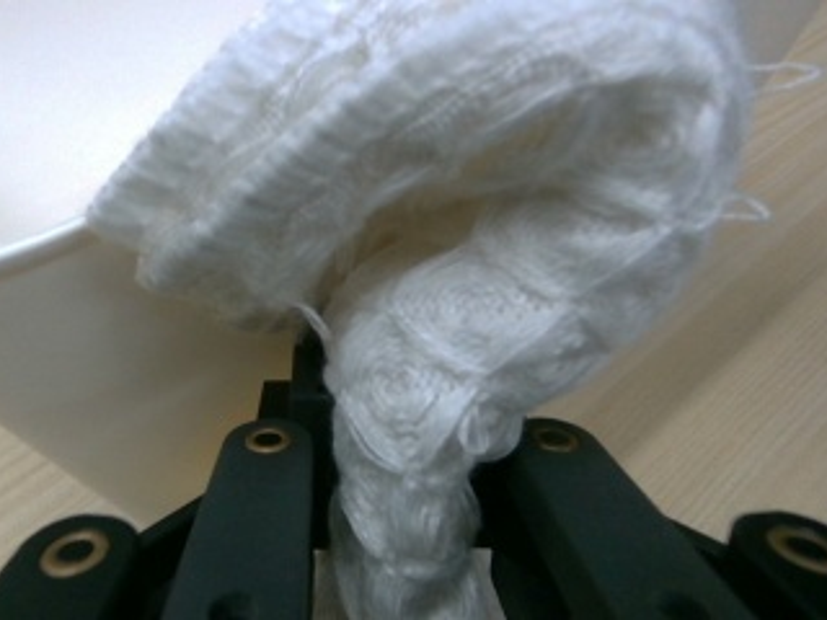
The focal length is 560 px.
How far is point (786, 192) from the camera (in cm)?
26.5
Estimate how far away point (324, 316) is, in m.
0.081
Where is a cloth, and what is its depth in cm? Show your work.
Pixel: (456, 321)
Opposite edges: (178, 100), (614, 353)
Size in pixels = √((614 - 178)² + (353 - 100)²) = 504 px
Actual size ≈ 6.0 cm
Distance = focal length · actual size / size in pixels = 560 · 6.0 / 504 = 6.7 cm
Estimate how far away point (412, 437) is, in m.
0.066
